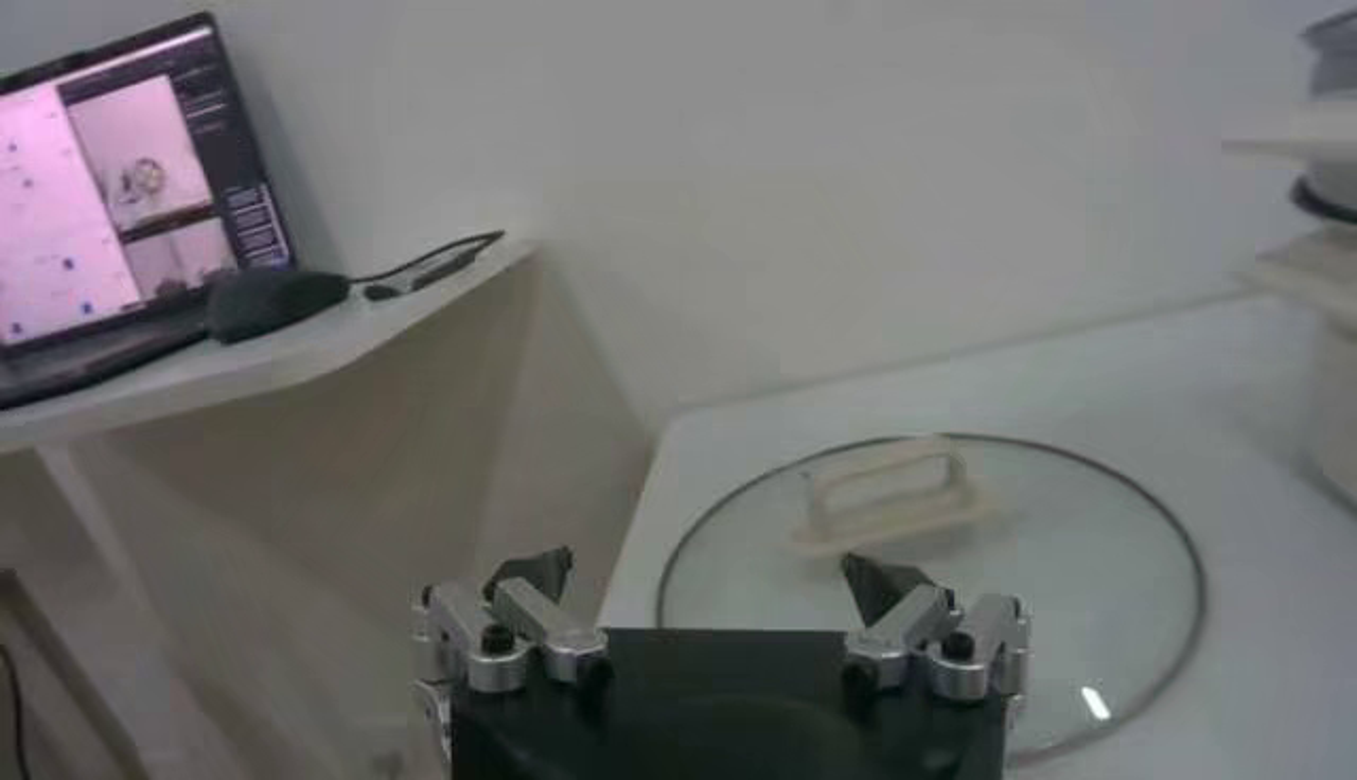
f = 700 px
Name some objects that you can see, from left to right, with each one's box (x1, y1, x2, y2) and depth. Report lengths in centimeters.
1. black laptop: [0, 15, 295, 409], 64.2 cm
2. black computer mouse: [208, 267, 350, 343], 44.9 cm
3. glass pot lid: [655, 435, 1206, 763], 33.6 cm
4. black cable: [1289, 176, 1357, 225], 32.0 cm

